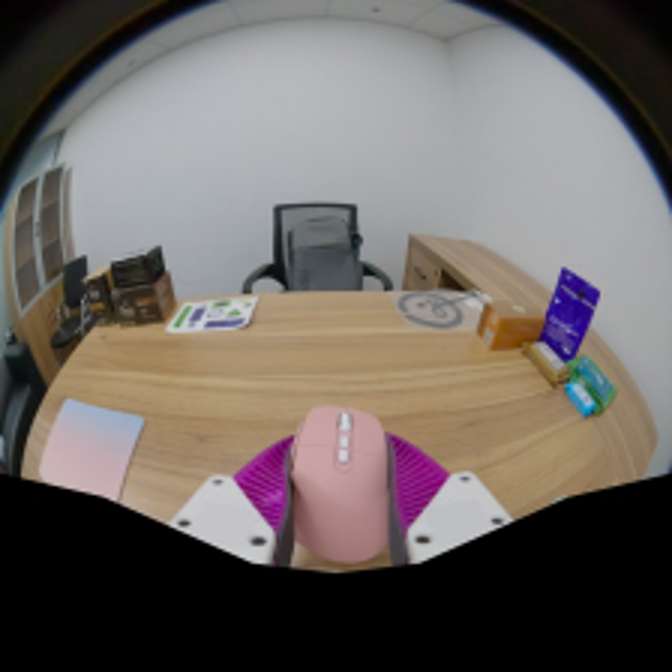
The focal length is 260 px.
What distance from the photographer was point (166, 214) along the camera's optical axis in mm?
1407

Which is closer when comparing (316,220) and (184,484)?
(184,484)

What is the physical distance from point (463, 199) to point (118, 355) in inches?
75.59

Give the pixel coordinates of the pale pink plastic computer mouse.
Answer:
(340, 490)

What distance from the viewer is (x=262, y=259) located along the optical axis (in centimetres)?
169.2

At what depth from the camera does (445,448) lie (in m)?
0.288

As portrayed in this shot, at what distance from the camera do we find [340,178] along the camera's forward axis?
1.449m

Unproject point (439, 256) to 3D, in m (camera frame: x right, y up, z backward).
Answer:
(0.428, 0.329, -1.000)

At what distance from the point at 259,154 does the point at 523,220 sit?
154.6cm

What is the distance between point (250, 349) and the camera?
17.76 inches

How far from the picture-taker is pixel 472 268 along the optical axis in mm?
889

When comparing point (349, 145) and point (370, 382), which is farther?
point (349, 145)

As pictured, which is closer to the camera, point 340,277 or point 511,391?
point 511,391

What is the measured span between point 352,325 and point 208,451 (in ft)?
1.158

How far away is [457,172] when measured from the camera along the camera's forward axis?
142.7 centimetres

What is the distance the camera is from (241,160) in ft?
4.289

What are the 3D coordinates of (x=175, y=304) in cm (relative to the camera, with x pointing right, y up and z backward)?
(-41.5, 8.0, -58.2)

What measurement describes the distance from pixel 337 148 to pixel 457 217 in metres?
0.932
